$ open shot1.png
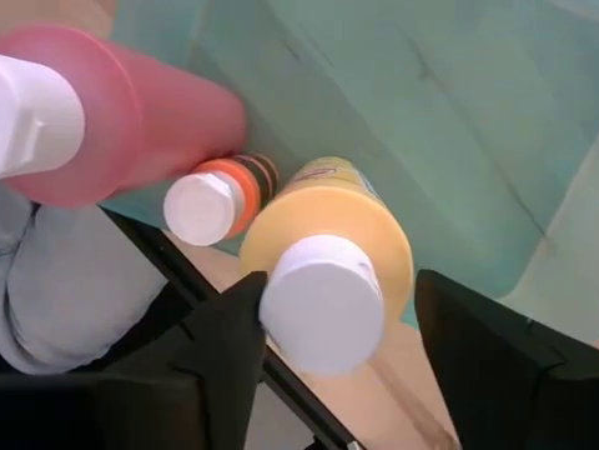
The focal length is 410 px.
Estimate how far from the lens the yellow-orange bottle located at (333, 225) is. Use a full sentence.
The photo places the yellow-orange bottle located at (333, 225) at a depth of 104 mm.

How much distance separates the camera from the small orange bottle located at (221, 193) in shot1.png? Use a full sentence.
The camera is separated from the small orange bottle located at (221, 193) in shot1.png by 147 mm.

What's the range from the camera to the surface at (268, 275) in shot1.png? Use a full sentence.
The camera sees the surface at (268, 275) in shot1.png at a depth of 108 mm.

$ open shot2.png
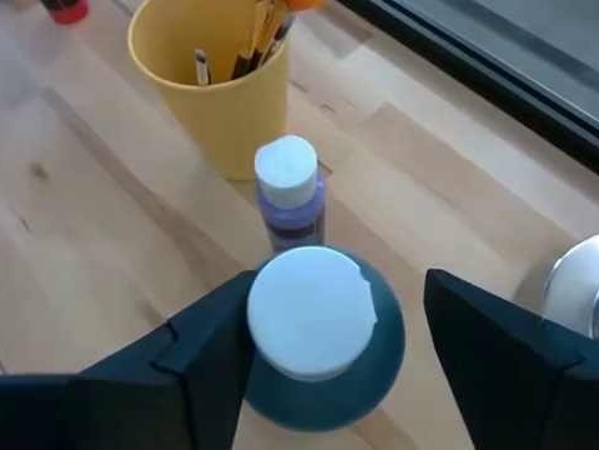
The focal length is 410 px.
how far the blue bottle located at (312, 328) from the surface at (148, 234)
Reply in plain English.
Straight-line distance, the blue bottle located at (312, 328) to the surface at (148, 234): 217 mm.

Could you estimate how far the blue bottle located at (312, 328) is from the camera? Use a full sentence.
The scene depth at the blue bottle located at (312, 328) is 82 mm.

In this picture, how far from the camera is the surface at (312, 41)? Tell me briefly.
The surface at (312, 41) is at a depth of 335 mm.

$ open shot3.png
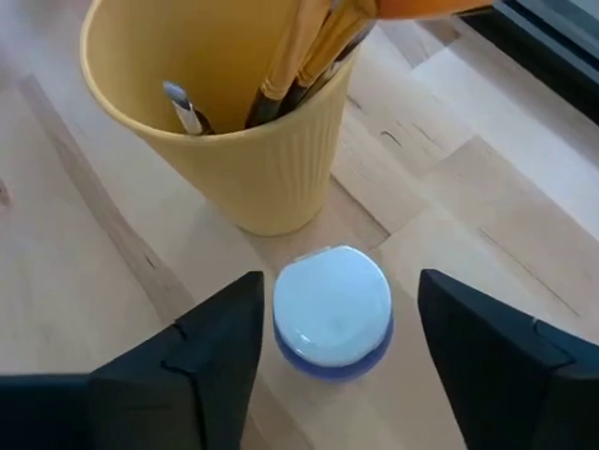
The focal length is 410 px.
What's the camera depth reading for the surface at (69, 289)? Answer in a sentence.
The camera's distance to the surface at (69, 289) comes out to 202 mm.

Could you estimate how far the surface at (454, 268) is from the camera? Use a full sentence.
Seen from the camera, the surface at (454, 268) lies at a depth of 189 mm.

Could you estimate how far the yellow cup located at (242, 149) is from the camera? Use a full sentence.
Looking through the camera, the yellow cup located at (242, 149) is about 106 mm away.

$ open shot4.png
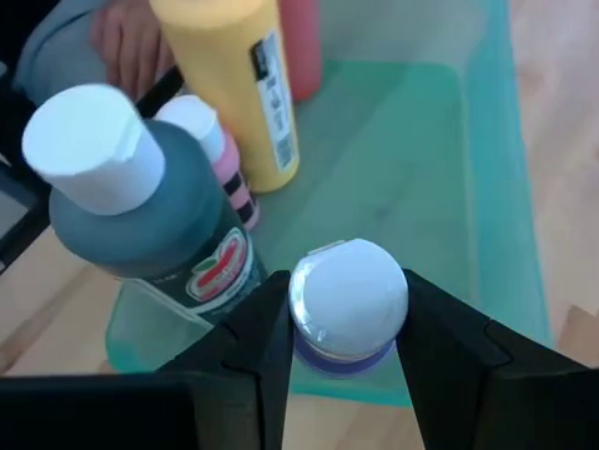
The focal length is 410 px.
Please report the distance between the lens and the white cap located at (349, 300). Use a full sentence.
Seen from the camera, the white cap located at (349, 300) lies at a depth of 90 mm.

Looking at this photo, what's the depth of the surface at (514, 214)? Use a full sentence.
Along the camera's viewing axis, the surface at (514, 214) is 251 mm out.

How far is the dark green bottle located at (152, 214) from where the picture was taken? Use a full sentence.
The dark green bottle located at (152, 214) is at a depth of 113 mm.

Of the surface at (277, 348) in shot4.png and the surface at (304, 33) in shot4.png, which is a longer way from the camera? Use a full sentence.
In terms of distance to the camera, between the surface at (277, 348) in shot4.png and the surface at (304, 33) in shot4.png the larger belongs to the surface at (304, 33) in shot4.png.

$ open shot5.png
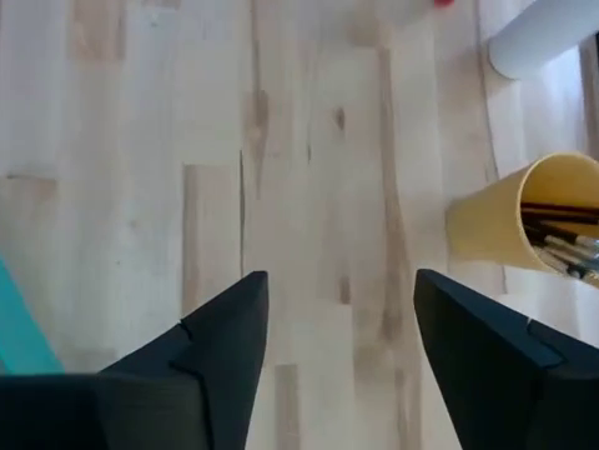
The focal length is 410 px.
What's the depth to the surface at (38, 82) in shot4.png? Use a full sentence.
The distance between the lens and the surface at (38, 82) in shot4.png is 596 mm.

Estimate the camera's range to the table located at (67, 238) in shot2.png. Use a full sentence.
By my estimate, the table located at (67, 238) in shot2.png is 275 mm from the camera.

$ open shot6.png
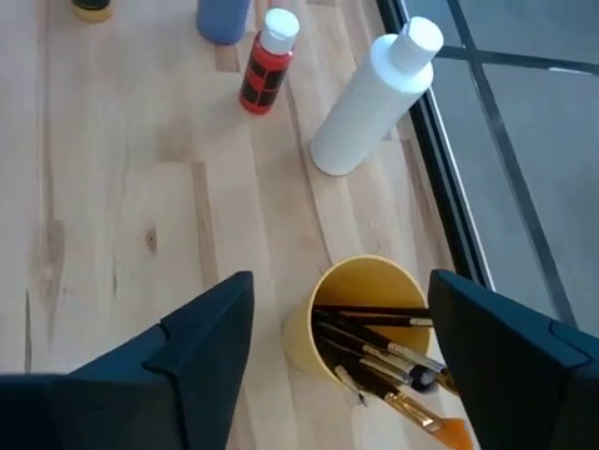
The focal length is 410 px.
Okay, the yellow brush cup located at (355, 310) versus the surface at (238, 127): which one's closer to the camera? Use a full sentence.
Of the two, the yellow brush cup located at (355, 310) and the surface at (238, 127), the one nearest the camera is the yellow brush cup located at (355, 310).

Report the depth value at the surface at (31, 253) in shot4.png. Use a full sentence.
The surface at (31, 253) in shot4.png is at a depth of 269 mm.

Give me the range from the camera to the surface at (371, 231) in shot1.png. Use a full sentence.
The photo places the surface at (371, 231) in shot1.png at a depth of 104 mm.

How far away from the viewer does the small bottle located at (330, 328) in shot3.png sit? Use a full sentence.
By my estimate, the small bottle located at (330, 328) in shot3.png is 88 mm from the camera.

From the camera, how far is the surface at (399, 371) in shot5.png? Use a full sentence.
From where the picture was taken, the surface at (399, 371) in shot5.png is about 329 mm away.

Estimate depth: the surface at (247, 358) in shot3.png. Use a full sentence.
The depth of the surface at (247, 358) in shot3.png is 88 mm.

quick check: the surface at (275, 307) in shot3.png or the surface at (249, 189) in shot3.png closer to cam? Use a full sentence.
Between the surface at (275, 307) in shot3.png and the surface at (249, 189) in shot3.png, the lens is nearest to the surface at (275, 307) in shot3.png.

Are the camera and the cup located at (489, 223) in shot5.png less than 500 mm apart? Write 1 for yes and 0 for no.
1

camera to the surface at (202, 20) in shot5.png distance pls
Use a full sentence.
Relative to the camera, the surface at (202, 20) in shot5.png sits at a depth of 329 mm.

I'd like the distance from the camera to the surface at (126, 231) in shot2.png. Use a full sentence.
The surface at (126, 231) in shot2.png lies at roughly 274 mm from the camera.

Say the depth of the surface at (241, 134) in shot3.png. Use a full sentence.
Relative to the camera, the surface at (241, 134) in shot3.png sits at a depth of 101 mm.

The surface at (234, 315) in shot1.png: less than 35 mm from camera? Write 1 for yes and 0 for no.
0

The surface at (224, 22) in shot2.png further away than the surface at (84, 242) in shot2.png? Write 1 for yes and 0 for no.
0

